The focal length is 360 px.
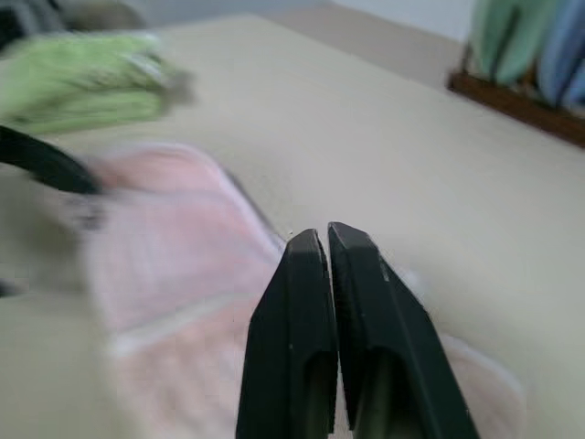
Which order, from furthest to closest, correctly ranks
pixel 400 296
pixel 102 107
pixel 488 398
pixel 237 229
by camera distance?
1. pixel 102 107
2. pixel 237 229
3. pixel 488 398
4. pixel 400 296

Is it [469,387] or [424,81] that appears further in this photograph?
[424,81]

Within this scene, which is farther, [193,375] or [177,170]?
[177,170]

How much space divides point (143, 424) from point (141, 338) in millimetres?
44

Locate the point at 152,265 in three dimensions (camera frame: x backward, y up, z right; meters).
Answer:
(-0.227, -0.029, -0.085)

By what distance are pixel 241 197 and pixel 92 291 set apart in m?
0.12

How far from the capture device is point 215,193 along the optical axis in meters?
0.28

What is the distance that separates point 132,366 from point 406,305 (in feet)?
0.55

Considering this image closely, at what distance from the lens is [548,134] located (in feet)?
1.16

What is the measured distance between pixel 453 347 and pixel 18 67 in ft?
1.57

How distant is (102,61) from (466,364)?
0.43 metres

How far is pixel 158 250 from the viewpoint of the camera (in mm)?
235

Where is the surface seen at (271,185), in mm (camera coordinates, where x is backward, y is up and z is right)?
(-291, 27, -13)

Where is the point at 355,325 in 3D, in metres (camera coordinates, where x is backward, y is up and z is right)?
(-0.062, -0.018, 0.012)

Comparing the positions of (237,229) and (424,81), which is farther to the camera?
(424,81)

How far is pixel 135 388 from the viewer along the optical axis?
177 millimetres

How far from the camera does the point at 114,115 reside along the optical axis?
0.36m

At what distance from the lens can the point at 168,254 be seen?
0.760ft

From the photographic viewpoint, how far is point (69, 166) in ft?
0.71

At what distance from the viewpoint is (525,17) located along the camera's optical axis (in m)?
0.34

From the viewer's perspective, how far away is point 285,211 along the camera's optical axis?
0.877 ft

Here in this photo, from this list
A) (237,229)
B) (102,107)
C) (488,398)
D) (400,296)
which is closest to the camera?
(400,296)

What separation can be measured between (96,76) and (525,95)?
1.434 ft
